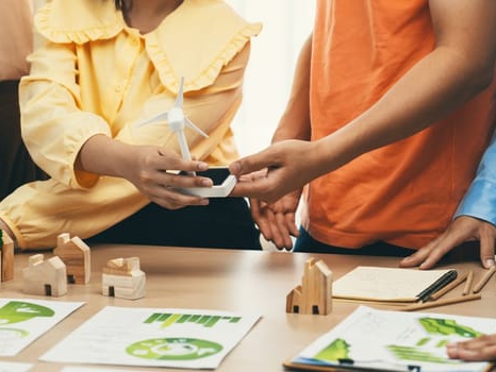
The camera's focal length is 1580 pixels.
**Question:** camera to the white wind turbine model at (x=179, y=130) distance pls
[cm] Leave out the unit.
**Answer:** 279.7

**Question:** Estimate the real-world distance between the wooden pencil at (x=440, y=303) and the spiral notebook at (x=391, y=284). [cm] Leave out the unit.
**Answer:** 15.9

